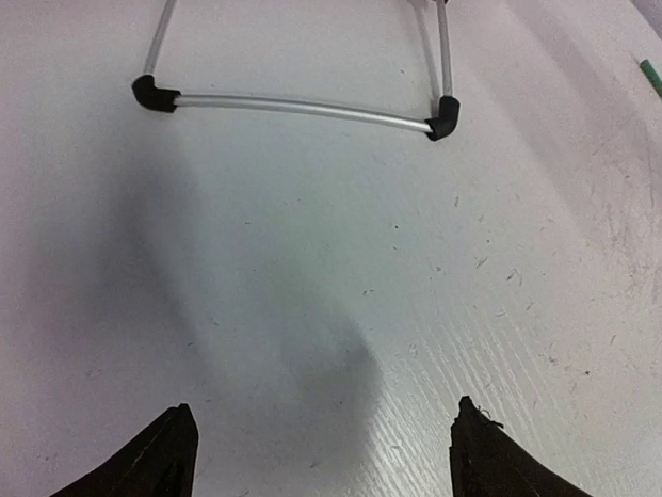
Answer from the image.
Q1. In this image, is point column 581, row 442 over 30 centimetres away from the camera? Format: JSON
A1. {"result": false}

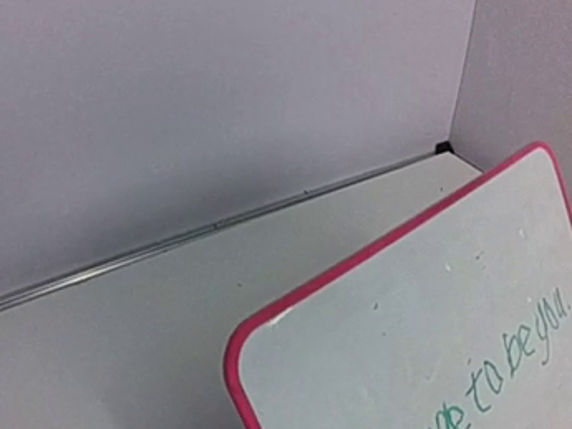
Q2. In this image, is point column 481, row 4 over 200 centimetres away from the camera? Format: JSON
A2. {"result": false}

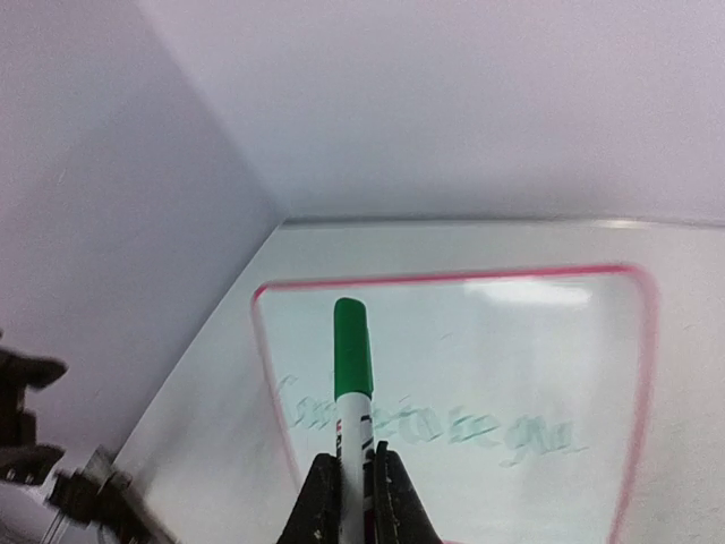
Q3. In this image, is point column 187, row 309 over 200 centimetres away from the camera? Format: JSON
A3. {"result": false}

